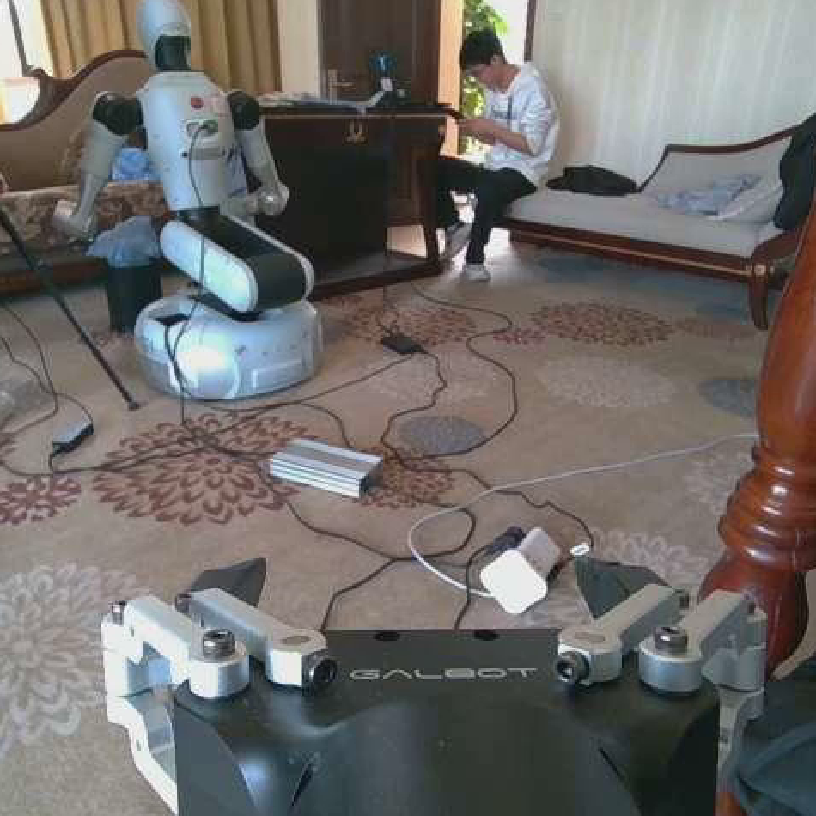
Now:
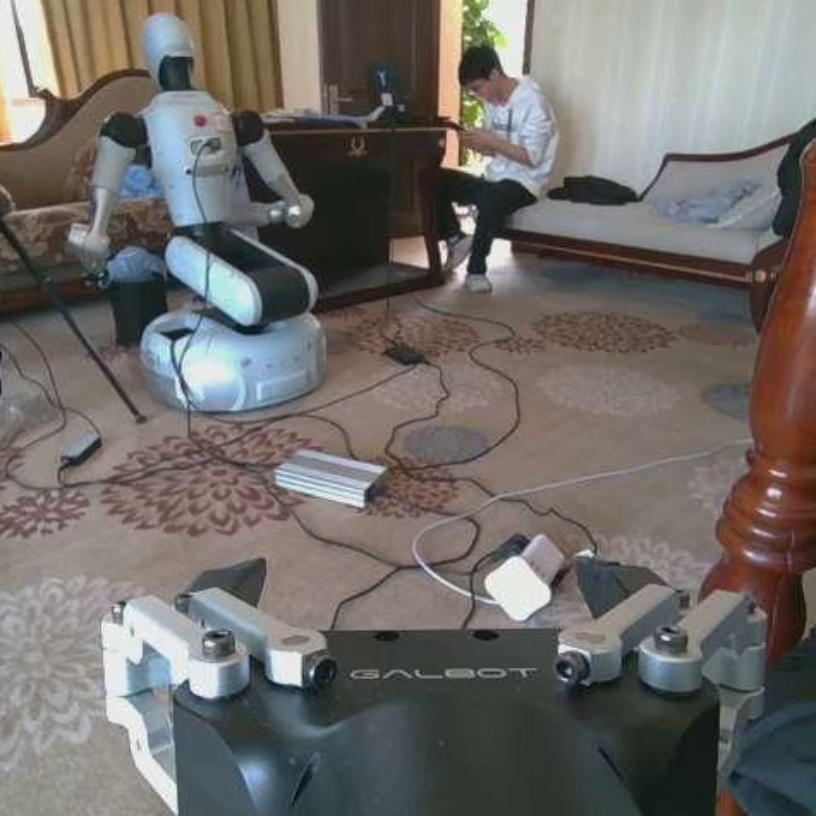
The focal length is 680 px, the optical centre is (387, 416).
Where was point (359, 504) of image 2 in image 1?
[354, 494]
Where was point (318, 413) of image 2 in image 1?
[313, 401]
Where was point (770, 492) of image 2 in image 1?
[775, 489]
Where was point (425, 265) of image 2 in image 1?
[423, 253]
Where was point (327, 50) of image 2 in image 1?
[326, 34]
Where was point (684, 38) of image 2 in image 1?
[688, 27]
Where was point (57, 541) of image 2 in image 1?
[47, 529]
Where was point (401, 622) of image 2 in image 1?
[396, 616]
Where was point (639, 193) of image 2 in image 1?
[640, 184]
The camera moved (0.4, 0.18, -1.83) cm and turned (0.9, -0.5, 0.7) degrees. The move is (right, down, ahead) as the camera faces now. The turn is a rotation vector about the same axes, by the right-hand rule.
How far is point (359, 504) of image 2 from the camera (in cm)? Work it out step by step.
Same point in image 1: (354, 494)
Lens distortion: small
With the camera's turn undone = (354, 494) rotated by (-0.9, 0.5, -0.7) degrees = (361, 505)
Parallax in x = 361 − 359 = 2 px, too small to triangulate
Depth ≈ 159.8 cm
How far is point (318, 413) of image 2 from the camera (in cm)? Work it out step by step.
Same point in image 1: (313, 401)
Lens distortion: small
With the camera's turn undone = (313, 401) rotated by (-0.9, 0.5, -0.7) degrees = (319, 413)
Parallax in x = 319 − 318 = 1 px, too small to triangulate
Depth ≈ 209.4 cm
